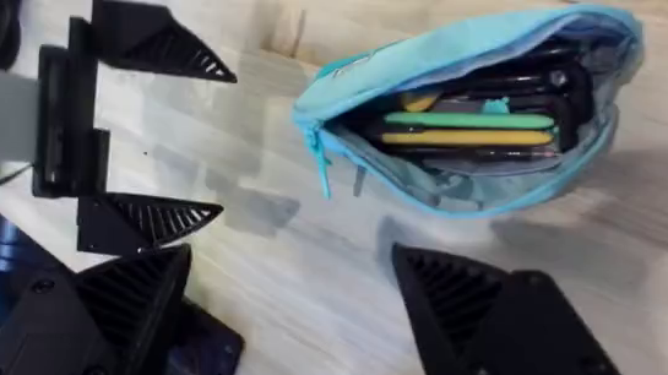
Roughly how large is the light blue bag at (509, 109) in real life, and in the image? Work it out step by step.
Actual span ≈ 21.3 cm
Opposite edges: (316, 158), (627, 80)
Span in the image = √((627 - 316)² + (158 - 80)²) = 321 px
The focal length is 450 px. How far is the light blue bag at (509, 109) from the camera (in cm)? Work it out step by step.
Depth = focal length · actual span / span in the image = 450 · 21.3 / 321 = 29.9 cm
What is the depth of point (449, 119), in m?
0.331
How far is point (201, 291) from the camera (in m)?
0.512
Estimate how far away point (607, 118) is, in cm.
27.7
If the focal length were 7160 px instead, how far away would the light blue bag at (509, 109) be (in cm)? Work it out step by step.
Depth = focal length · actual span / span in the image = 7160 · 21.3 / 321 = 475.1 cm
